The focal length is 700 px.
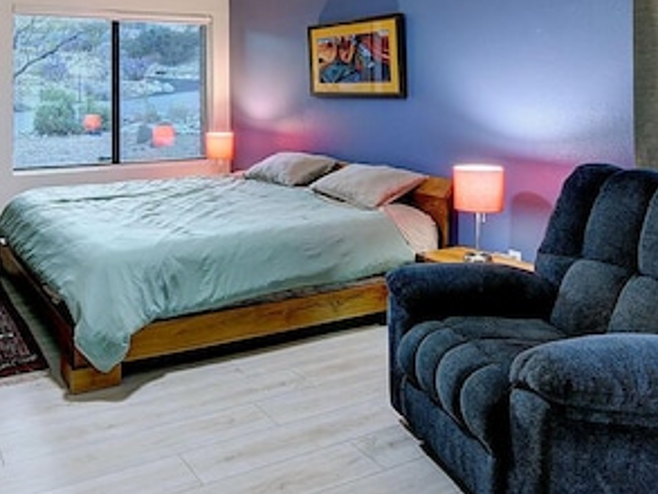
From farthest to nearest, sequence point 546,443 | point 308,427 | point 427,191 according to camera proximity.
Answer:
point 427,191 > point 308,427 > point 546,443

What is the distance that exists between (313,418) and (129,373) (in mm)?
961

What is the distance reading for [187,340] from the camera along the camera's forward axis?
3.37 meters

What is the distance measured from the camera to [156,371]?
3.35 meters

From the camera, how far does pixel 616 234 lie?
8.80ft

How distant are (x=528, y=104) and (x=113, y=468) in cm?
297

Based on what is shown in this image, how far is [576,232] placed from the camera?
288cm

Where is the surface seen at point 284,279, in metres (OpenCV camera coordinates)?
(-0.24, 0.16, 3.63)

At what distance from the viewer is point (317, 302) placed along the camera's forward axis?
3834mm

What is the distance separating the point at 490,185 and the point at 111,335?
2.20 meters

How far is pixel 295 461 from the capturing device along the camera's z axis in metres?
2.59

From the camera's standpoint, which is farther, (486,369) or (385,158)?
(385,158)

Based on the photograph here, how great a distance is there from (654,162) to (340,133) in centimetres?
255

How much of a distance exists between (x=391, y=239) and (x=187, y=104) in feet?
11.3

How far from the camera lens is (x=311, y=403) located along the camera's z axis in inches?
121

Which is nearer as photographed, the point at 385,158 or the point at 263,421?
the point at 263,421

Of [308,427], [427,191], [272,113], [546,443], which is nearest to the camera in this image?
[546,443]

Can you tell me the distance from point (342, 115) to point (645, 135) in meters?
2.46

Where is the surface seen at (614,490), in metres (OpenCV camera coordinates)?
(0.74, 0.64, 2.08)

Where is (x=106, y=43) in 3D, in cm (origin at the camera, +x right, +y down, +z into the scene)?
(-205, -188, 615)

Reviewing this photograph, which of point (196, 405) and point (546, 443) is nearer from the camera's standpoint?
point (546, 443)

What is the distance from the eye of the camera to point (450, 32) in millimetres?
4532

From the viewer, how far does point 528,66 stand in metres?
4.11
